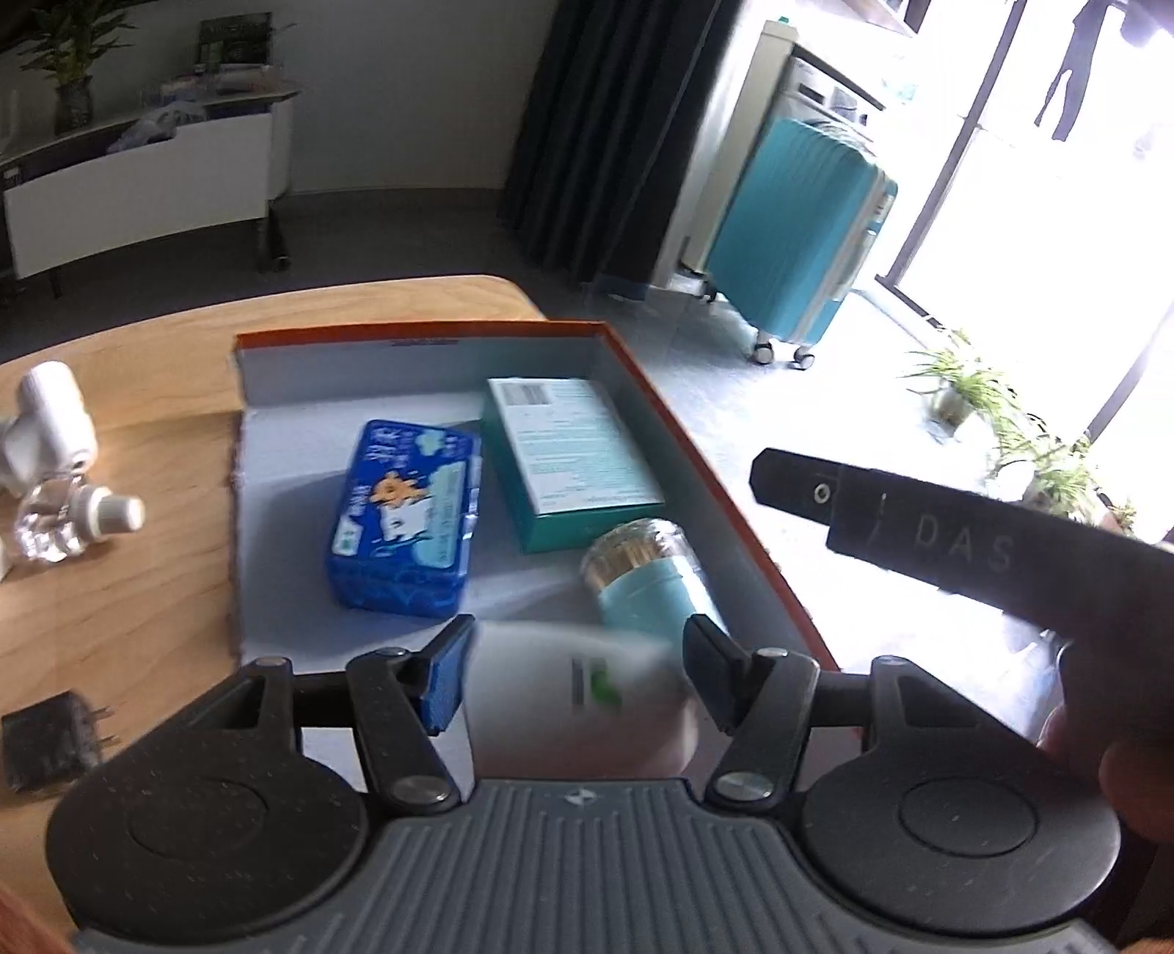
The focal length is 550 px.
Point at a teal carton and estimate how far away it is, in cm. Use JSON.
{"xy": [572, 472], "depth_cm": 25.2}
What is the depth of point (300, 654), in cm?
19.0
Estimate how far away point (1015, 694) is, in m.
0.857
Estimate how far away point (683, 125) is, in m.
0.951
